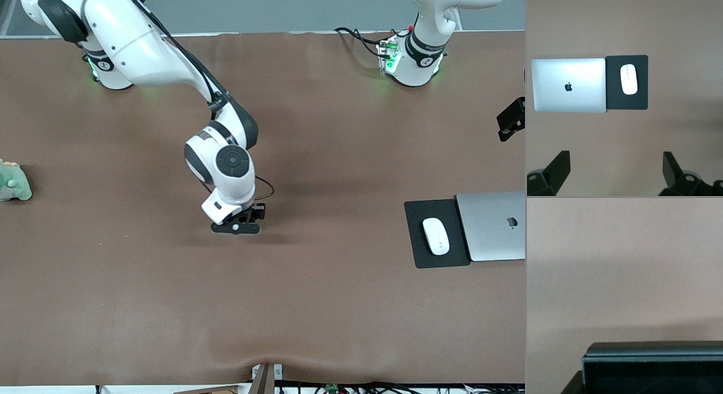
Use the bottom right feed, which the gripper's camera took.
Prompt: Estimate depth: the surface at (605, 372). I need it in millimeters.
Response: The surface at (605, 372) sits about 138 millimeters away.

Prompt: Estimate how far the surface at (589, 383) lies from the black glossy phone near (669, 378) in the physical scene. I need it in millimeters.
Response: Around 32 millimeters.

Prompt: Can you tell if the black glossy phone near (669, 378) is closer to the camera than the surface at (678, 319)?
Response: Yes.

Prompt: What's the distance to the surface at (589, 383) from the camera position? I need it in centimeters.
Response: It's roughly 14.0 centimeters from the lens.

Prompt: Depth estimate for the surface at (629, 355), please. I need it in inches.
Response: The camera is 5.3 inches from the surface at (629, 355).

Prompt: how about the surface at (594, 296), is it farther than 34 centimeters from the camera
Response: No.

